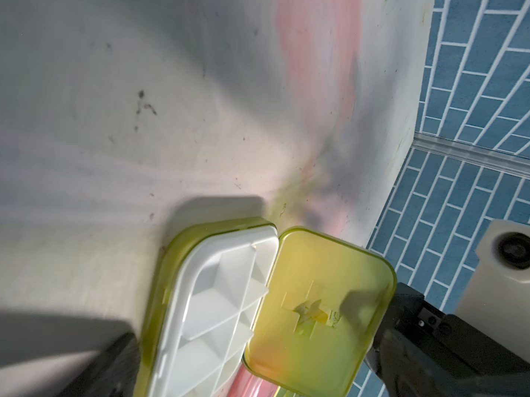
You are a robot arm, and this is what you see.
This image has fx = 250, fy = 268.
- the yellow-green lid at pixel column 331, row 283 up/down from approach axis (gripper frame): down by 2.7 centimeters
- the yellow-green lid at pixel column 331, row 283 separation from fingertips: 7.2 centimeters
